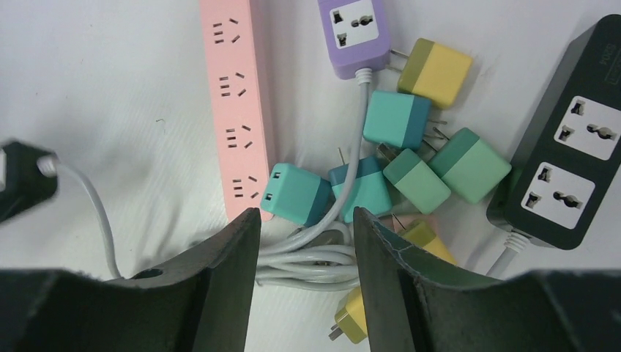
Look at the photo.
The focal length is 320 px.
In pixel coordinates, is x of the black power strip @ column 546, row 201 minus x of the teal plug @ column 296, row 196 negative or positive?
=> Positive
Cutting away the image from the top down, is the pink power strip @ column 231, row 33 gone before the teal plug?
=> Yes
Counting objects from the left edge of the photo, would the black power strip @ column 546, row 201 be counted before the teal plug?
=> No
